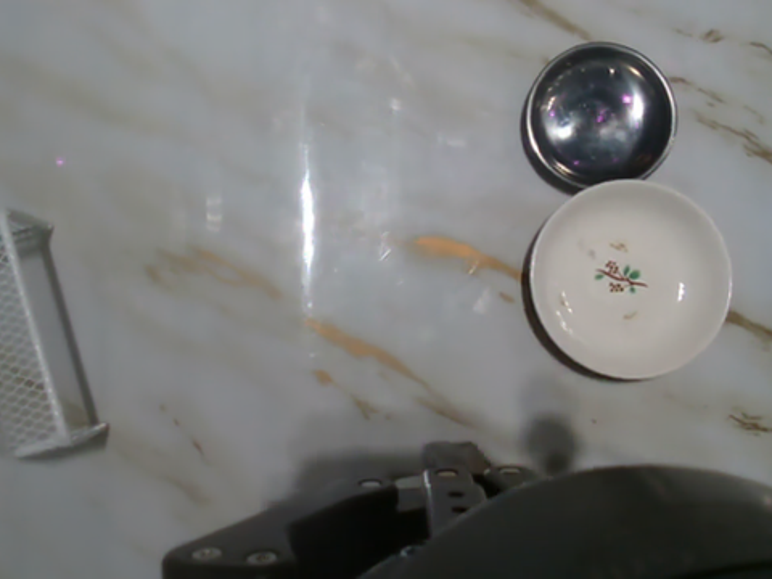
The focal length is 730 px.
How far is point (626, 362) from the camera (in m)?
0.380
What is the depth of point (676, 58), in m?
0.398
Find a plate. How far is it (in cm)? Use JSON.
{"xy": [629, 274], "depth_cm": 38.6}
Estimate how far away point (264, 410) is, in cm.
39.0
